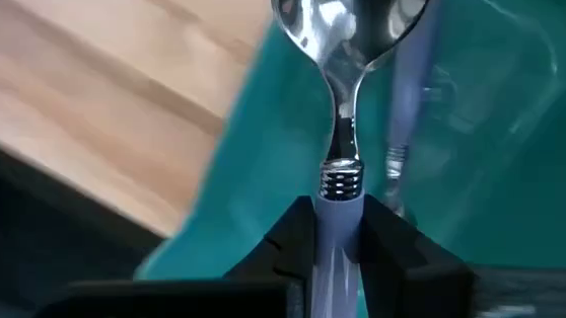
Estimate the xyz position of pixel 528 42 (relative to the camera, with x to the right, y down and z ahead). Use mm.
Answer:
(114, -54, 144)

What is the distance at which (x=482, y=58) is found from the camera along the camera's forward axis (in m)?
0.150

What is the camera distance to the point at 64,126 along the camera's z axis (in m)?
0.219

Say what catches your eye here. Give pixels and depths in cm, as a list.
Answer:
- purple-handled spoon (351, 32): 8.2 cm

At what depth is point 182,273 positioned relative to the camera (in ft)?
0.790

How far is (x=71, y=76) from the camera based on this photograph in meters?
0.205

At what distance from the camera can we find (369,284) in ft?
0.248

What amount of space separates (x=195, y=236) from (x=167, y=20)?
0.135 metres

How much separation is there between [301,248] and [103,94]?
0.185 metres

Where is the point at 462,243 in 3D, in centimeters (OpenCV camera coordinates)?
(10.2, 4.8, 18.1)

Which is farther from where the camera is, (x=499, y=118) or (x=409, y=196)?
(x=409, y=196)

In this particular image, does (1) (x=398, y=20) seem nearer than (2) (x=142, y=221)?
Yes

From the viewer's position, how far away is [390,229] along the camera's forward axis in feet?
0.253

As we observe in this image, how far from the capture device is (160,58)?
188mm

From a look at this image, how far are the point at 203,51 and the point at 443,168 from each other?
0.145m

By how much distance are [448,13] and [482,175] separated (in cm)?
8.5

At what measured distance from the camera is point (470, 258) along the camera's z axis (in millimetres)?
181

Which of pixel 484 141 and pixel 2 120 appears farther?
pixel 2 120
